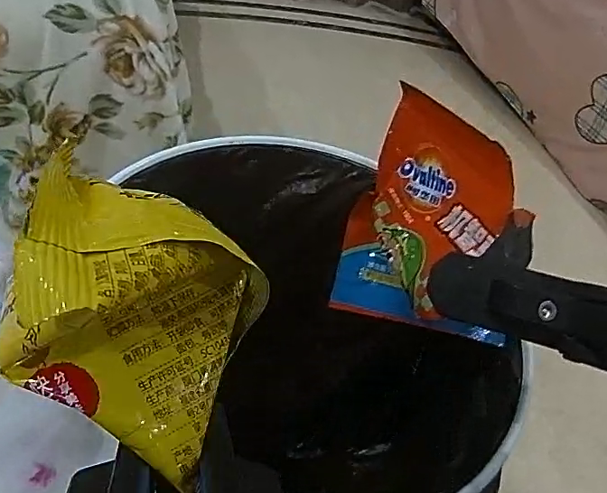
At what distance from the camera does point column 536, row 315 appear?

132 millimetres

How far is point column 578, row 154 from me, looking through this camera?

1352 millimetres

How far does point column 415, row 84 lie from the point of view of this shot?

1570 millimetres

